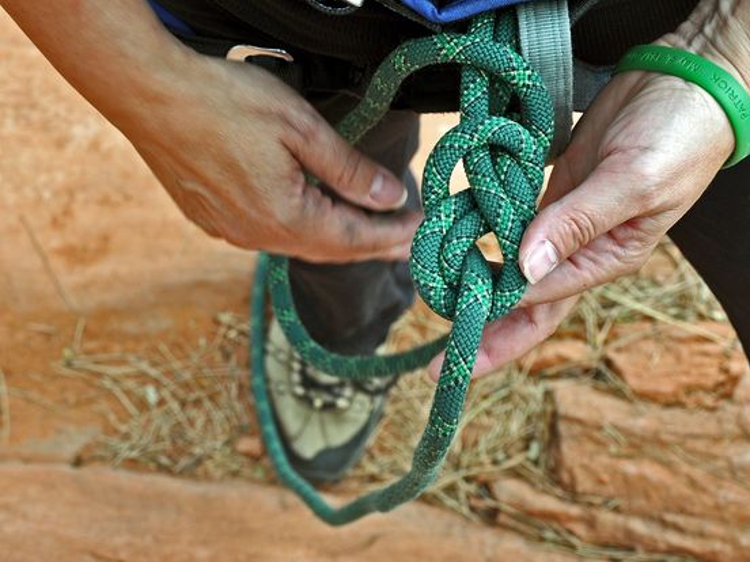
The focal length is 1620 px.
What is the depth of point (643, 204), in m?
0.790
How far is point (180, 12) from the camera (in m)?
0.922
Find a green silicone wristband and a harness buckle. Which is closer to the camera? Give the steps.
Green silicone wristband: pixel (707, 83), depth ≈ 80.2 cm
Harness buckle: pixel (257, 53), depth ≈ 90.6 cm
Comparison: 80.2 < 90.6
Closer to the camera: green silicone wristband
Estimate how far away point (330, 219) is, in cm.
95.6
